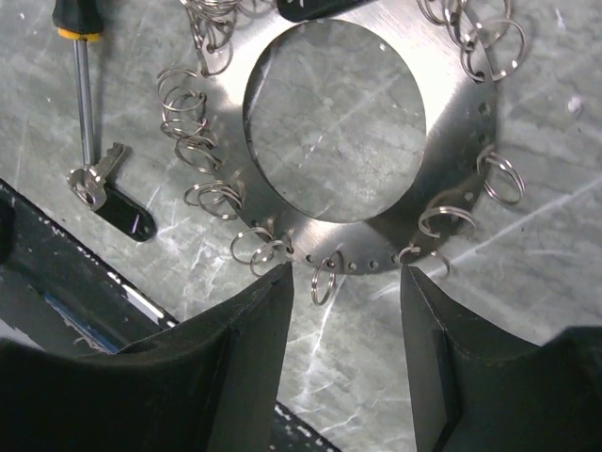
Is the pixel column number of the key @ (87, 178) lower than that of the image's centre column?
Yes
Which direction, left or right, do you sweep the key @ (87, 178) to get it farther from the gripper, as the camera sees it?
Left
